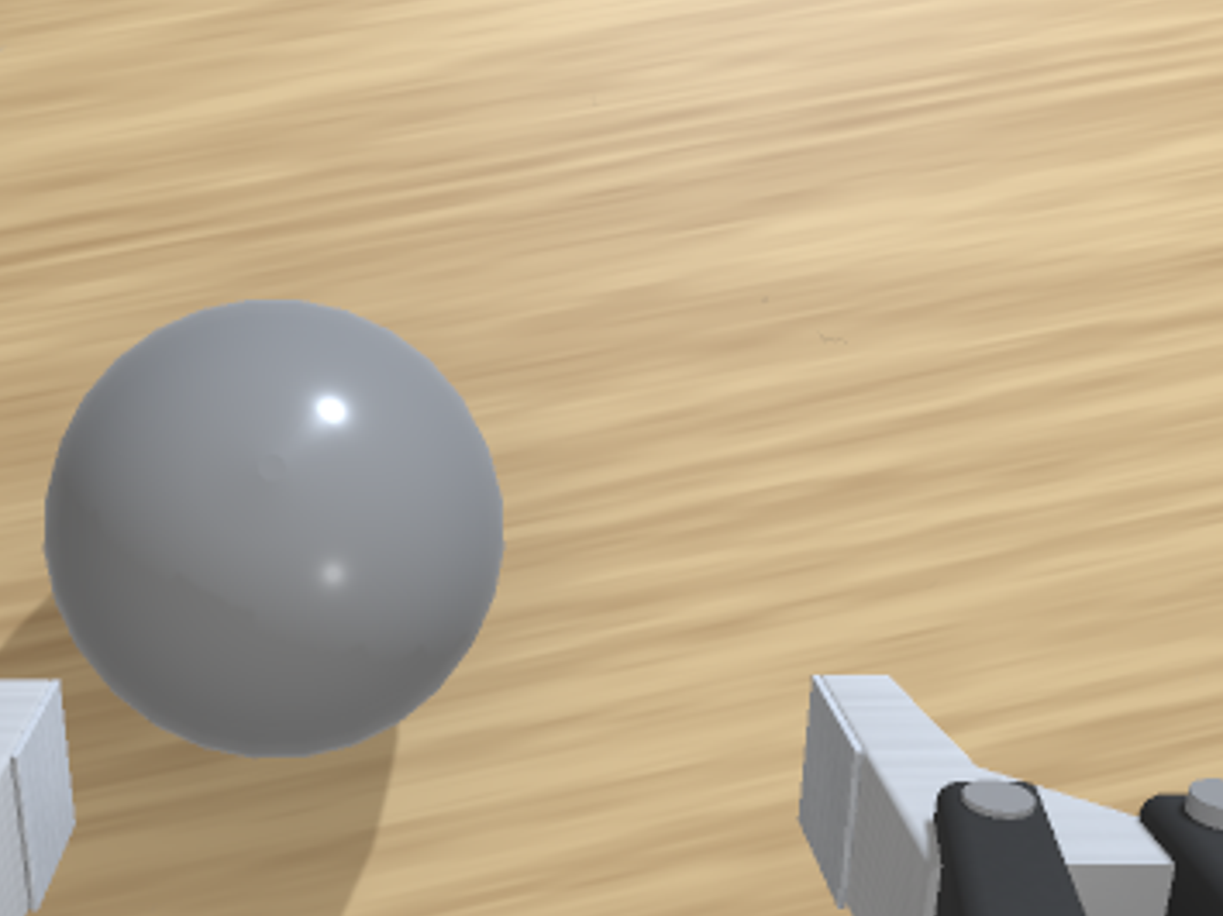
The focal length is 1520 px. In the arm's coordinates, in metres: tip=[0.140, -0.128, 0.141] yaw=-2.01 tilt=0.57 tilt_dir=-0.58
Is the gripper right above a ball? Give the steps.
Ball: pixel (273, 528)
Going straight down, the gripper lands at: (372, 821)
Offset right in the image ≈ -0.015 m
Offset up in the image ≈ 0.033 m
Image right, in the arm's axes = (cos(yaw), sin(yaw)) = (cos(-2.01), sin(-2.01)) = (-0.425, -0.905)
Image up, in the arm's axes = (-sin(yaw), cos(yaw)) = (0.905, -0.425)
Move = offset right × image right + offset up × image up = -0.015 × (-0.425, -0.905) + 0.033 × (0.905, -0.425) = (0.036, 0.000) m
Target = tip + move = (0.140, -0.128) + (0.036, 0.000) = (0.176, -0.128) m
Length of the move = √(0.036² + 0.000²) = 0.036 m
Lined up (within 0.02 m)? 0.036 ≥ 0.02, so no
